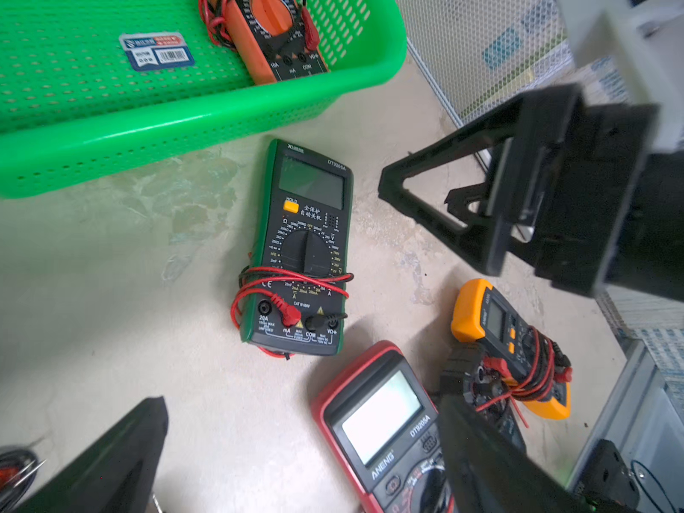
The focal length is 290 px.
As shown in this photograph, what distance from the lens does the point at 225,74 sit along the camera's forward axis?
0.833 feet

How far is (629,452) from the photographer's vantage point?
432 millimetres

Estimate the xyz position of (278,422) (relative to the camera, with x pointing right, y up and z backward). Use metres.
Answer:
(-0.050, -0.117, -0.216)

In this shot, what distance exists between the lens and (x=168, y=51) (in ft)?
0.752

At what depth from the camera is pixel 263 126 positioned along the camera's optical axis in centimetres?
25.0

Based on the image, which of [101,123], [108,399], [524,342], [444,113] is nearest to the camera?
[101,123]

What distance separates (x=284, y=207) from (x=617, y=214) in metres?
0.184

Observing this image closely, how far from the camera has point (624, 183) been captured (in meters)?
0.111

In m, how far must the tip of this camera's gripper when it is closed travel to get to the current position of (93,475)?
0.057

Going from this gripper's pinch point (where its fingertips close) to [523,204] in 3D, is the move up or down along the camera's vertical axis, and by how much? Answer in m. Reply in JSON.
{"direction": "up", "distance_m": 0.067}

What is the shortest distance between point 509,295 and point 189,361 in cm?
37.2

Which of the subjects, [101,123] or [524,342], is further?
[524,342]

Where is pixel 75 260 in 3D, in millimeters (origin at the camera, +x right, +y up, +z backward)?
(-179, -3, -170)

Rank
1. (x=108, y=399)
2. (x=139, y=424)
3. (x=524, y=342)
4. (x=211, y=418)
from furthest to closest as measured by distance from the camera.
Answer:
(x=524, y=342)
(x=211, y=418)
(x=108, y=399)
(x=139, y=424)

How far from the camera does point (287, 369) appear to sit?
229 mm

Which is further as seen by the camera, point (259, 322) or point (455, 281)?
point (455, 281)

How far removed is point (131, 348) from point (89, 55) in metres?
0.214

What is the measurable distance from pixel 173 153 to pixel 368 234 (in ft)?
0.627

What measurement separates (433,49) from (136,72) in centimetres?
36.5

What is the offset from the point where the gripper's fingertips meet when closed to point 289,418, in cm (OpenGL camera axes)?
(-2.9, -6.9, -12.5)

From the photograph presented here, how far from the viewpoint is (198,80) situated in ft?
0.783

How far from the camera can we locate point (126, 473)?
0.221 feet

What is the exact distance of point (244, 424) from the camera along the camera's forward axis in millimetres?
203

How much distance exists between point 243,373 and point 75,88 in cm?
23.7

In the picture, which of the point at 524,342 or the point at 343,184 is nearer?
the point at 343,184

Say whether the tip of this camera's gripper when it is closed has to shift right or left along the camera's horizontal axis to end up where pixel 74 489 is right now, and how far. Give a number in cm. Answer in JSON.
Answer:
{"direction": "left", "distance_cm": 4.1}

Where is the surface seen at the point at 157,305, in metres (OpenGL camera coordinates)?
(-0.132, -0.033, -0.190)
